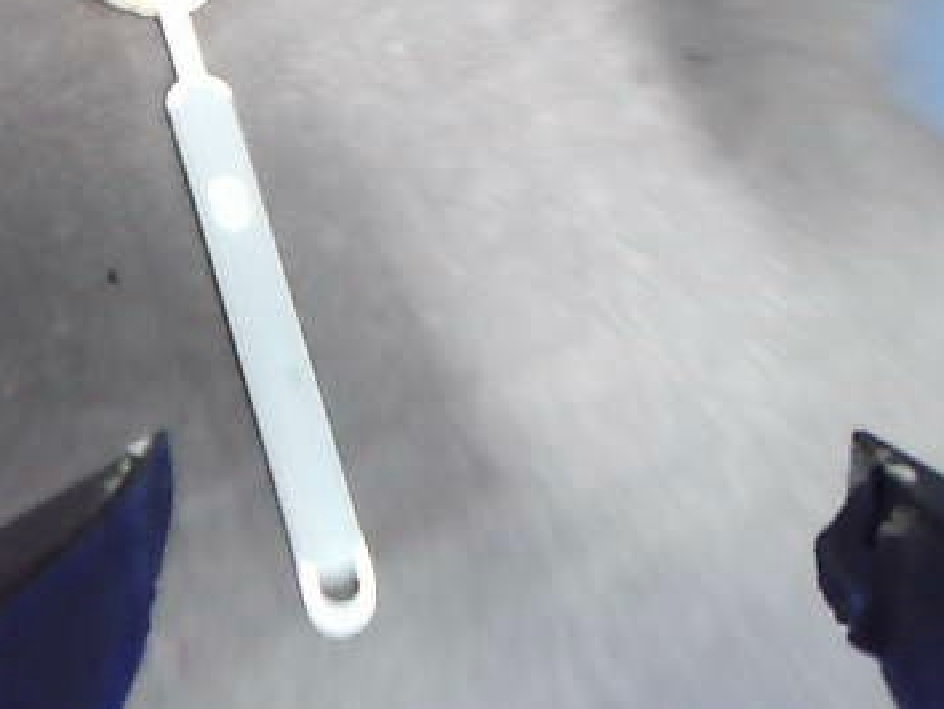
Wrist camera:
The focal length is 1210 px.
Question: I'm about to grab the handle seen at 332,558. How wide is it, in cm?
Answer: Approximately 1.8cm.

